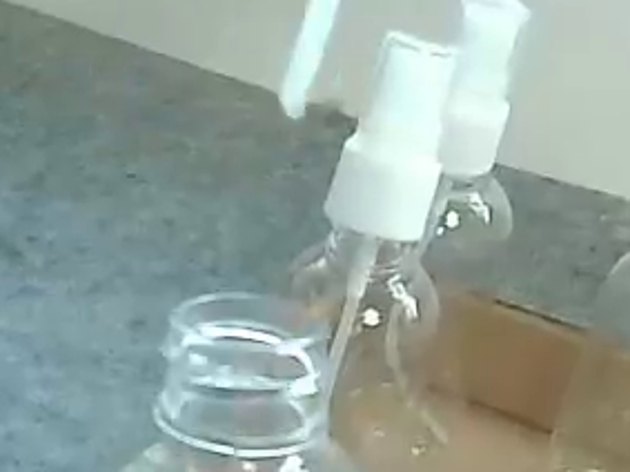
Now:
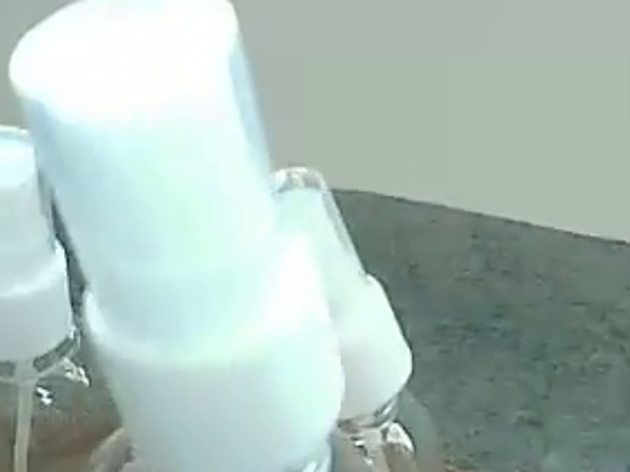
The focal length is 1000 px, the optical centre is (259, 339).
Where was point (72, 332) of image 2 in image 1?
[491, 172]
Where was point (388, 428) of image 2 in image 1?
out of view
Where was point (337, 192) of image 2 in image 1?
out of view
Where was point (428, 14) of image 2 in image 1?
out of view
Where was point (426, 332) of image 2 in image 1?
out of view
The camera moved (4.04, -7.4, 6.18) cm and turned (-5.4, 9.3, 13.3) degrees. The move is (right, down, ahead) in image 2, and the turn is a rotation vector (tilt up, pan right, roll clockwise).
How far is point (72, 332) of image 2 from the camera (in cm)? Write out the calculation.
Same point in image 1: (491, 172)
Lens distortion: small
Without the rotation = (491, 172) rotated by (5.4, -9.3, -13.3) degrees = (274, 48)
Disparity in y = 48 − 332 = -284 px
Pixels from centre = 48 − 339 = -291 px
Depth = (focal length × move down − pixels from centre × move ahead) / disparity = (1000 × (-7.4) − (-291) × 6.18) / (-284) = (-7400 − (-1798.38)) / (-284) = -5601.62 / (-284) = 19.7 cm
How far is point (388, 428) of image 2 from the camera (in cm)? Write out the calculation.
Same point in image 1: out of view, so can't triangulate
Depth by eye ≈ 18.3 cm
